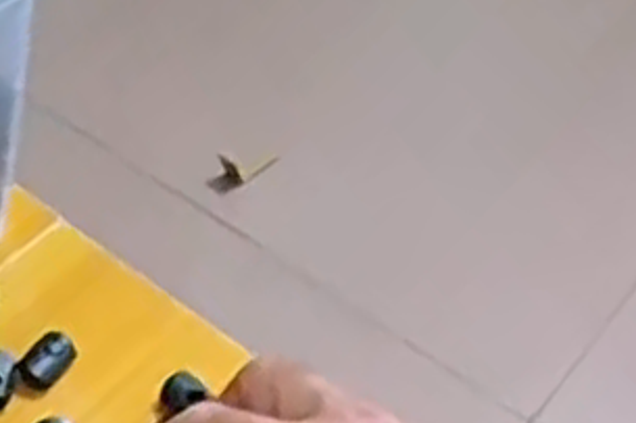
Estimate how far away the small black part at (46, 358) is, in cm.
49.9
